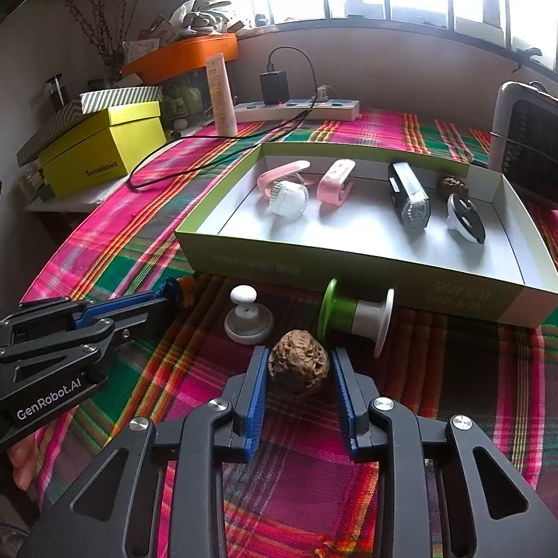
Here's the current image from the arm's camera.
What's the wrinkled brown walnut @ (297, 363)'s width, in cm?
roughly 2.8cm
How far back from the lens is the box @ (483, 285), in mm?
roughly 109mm
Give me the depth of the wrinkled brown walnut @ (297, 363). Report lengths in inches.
roughly 4.1in
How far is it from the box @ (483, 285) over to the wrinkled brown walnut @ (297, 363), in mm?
roughly 99mm
